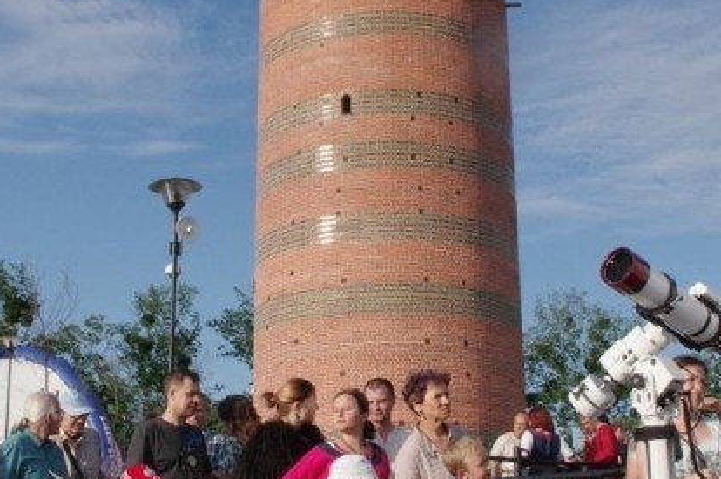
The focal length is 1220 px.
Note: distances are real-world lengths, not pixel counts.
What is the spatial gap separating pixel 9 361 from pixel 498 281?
10.0 metres

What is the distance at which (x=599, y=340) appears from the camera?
2076 inches

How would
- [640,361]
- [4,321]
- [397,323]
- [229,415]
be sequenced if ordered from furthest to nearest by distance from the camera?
[4,321]
[397,323]
[229,415]
[640,361]

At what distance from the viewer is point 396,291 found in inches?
965

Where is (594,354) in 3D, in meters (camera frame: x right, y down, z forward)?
(10.01, 4.91, 52.35)

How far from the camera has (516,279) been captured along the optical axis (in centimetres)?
2634

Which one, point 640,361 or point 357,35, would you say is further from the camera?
point 357,35

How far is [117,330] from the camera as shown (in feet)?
152

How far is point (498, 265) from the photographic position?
2572cm

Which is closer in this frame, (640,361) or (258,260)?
(640,361)

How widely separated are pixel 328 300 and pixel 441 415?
1799 centimetres

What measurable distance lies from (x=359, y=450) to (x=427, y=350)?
17918 mm

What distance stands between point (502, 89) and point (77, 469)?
65.1 ft

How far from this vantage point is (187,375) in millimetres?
7702

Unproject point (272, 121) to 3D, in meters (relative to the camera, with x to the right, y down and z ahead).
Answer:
(-1.93, -2.60, 26.73)

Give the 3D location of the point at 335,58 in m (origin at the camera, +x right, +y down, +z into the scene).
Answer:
(-0.53, -3.82, 25.69)

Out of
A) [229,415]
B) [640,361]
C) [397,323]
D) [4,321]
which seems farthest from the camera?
[4,321]

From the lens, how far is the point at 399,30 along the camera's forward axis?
2548 cm

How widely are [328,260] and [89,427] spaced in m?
15.9

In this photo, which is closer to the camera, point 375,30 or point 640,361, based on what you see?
point 640,361

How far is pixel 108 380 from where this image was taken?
136 ft

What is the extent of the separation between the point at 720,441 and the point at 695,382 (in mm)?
312

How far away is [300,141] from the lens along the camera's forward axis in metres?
25.9
